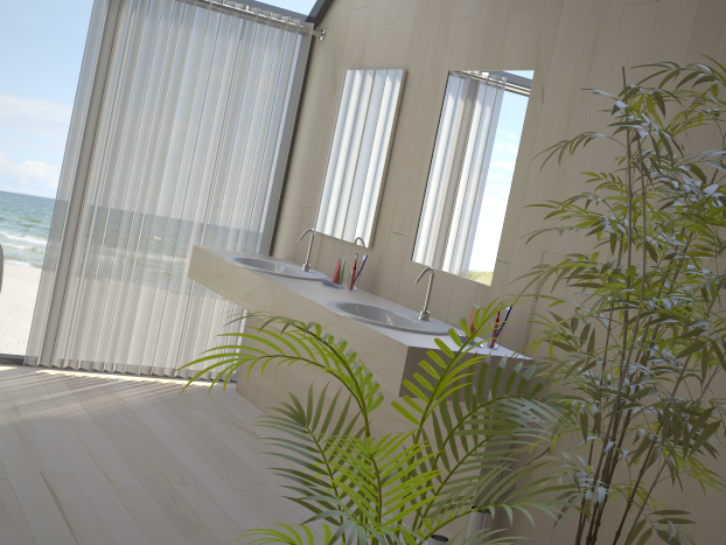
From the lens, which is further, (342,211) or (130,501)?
(342,211)

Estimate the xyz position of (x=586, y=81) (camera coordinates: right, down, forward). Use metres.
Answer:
(0.81, -0.69, 3.67)

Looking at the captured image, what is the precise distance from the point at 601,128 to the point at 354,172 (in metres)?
1.85

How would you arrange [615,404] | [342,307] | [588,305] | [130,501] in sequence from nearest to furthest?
[615,404] → [588,305] → [130,501] → [342,307]

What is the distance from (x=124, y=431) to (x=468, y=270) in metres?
1.71

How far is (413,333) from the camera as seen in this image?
12.6ft

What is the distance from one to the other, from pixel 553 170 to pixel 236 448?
77.5 inches

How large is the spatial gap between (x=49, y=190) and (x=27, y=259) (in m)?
1.04

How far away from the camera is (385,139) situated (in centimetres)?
493

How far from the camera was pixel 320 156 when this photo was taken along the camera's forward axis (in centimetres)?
563

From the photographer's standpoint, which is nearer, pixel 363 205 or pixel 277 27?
pixel 363 205

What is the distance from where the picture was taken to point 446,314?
4302 mm

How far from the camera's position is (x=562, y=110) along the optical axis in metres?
3.78

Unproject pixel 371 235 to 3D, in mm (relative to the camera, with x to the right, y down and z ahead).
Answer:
(43, -180, 4946)

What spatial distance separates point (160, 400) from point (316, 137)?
5.35ft

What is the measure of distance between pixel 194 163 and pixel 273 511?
233 centimetres

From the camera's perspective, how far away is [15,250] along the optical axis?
15205 mm

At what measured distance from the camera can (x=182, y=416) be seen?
512 centimetres

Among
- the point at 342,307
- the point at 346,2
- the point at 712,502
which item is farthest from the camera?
the point at 346,2

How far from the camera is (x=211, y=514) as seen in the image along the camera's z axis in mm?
3836

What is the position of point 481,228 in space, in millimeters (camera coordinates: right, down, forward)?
(480, -180, 4160)

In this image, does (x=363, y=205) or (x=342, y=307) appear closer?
(x=342, y=307)

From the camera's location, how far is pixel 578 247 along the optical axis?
3.60m
